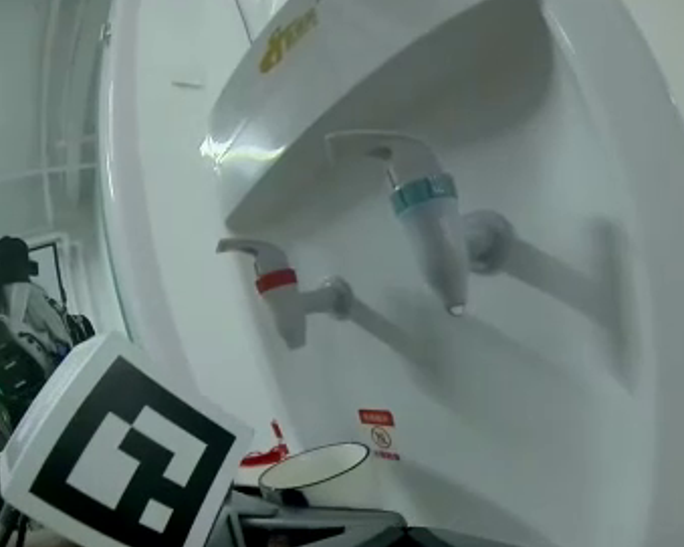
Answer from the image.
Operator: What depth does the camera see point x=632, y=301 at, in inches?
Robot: 3.2 in
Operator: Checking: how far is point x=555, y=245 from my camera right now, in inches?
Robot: 4.1 in
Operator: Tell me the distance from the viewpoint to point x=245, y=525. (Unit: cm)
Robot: 9.6 cm
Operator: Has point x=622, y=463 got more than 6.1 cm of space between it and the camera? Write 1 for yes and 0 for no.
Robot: 1
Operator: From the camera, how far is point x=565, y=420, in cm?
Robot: 10.3 cm
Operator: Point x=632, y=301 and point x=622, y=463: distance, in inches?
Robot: 3.0 in
